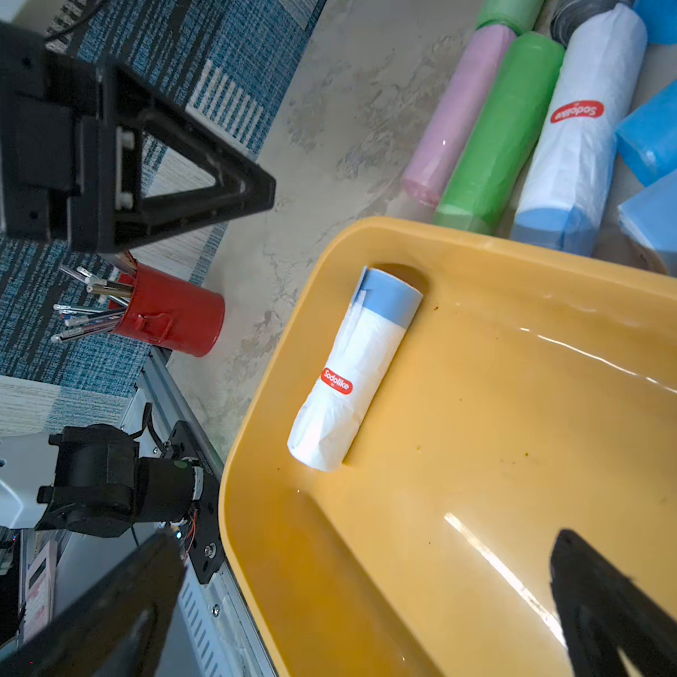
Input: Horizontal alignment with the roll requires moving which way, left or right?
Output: left
